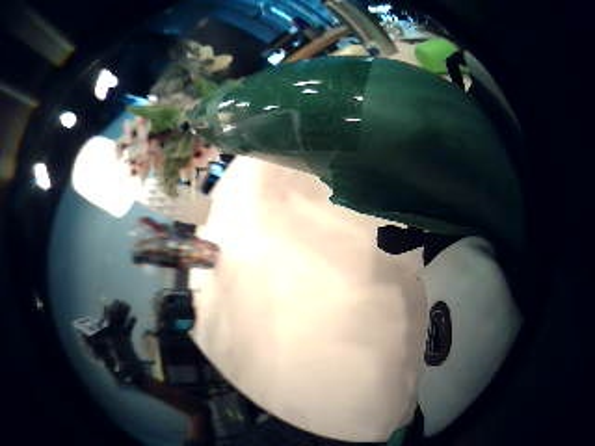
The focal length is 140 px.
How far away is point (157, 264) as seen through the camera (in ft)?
0.93

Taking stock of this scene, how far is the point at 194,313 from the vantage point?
464mm
